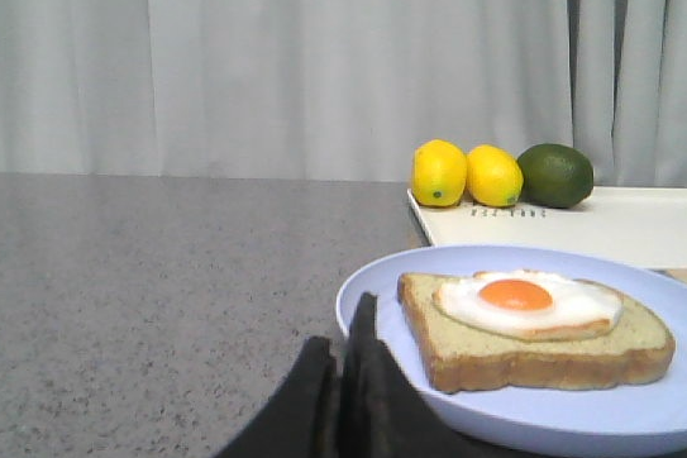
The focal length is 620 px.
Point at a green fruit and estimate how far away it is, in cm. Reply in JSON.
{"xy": [559, 177], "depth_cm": 64.9}
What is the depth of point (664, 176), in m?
0.81
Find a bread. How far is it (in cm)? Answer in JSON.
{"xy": [464, 357], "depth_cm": 31.1}
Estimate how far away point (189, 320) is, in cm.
39.8
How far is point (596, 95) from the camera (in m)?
0.77
